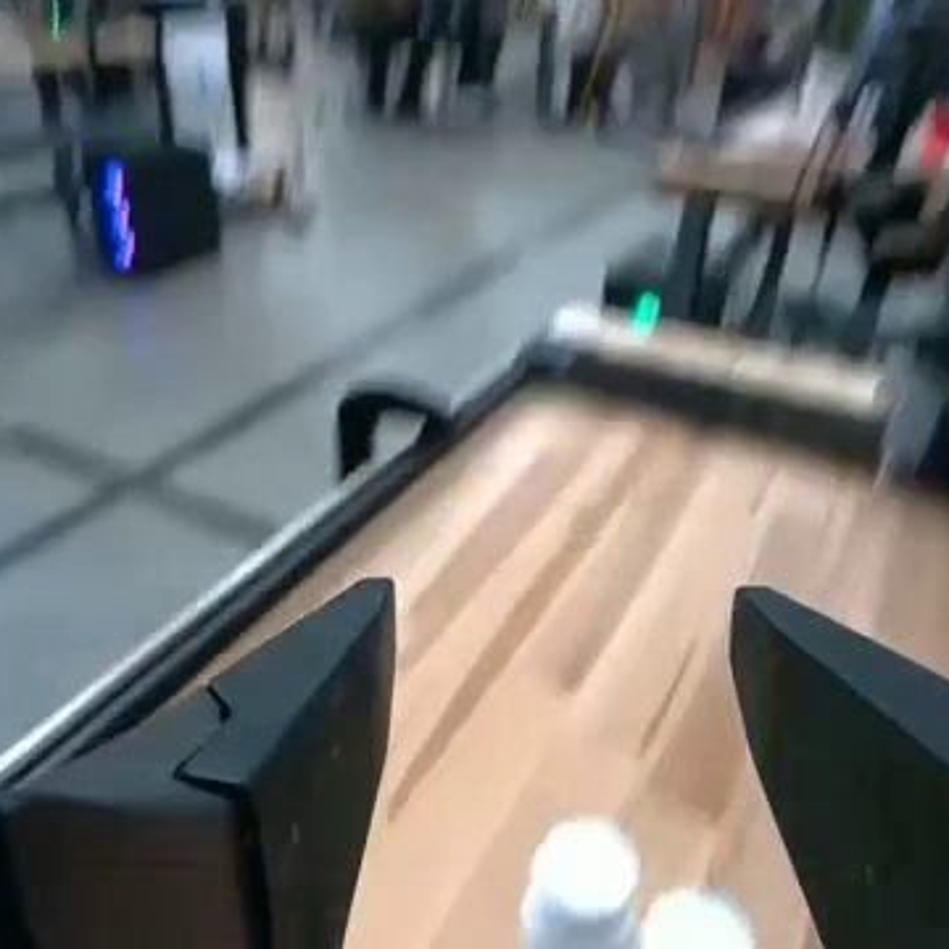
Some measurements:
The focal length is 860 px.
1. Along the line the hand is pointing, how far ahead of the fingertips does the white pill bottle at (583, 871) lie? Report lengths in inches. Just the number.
5.3
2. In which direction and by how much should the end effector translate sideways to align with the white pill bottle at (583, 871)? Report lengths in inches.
right by 0.7
